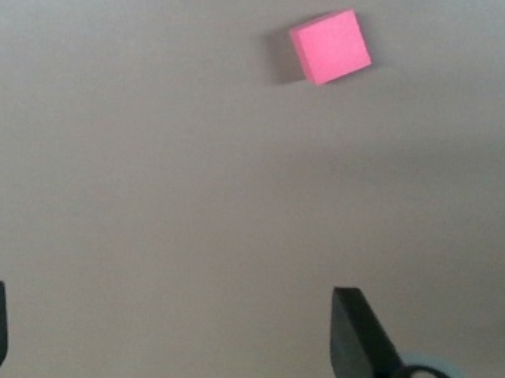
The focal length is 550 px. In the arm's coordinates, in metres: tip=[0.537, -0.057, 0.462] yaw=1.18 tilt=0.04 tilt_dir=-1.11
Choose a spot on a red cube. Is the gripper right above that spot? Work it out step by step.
Red cube: at (331, 46)
Going straight down, the gripper lands at: (207, 113)
Gap right in the picture ≈ 0.128 m
Gap up in the picture ≈ 0.073 m
Picture right, in the arm's axes = (cos(yaw), sin(yaw)) = (cos(1.18), sin(1.18)) = (0.381, 0.925)
Picture up, in the arm's axes = (-sin(yaw), cos(yaw)) = (-0.925, 0.381)
Move = gap right × picture right + gap up × picture up = 0.128 × (0.381, 0.925) + 0.073 × (-0.925, 0.381) = (-0.019, 0.146) m
Target = tip + move = (0.537, -0.057) + (-0.019, 0.146) = (0.518, 0.089) m
Distance to move = √((-0.019)² + 0.146²) = 0.147 m
Lined up (within 0.02 m)? 0.147 ≥ 0.02, so no
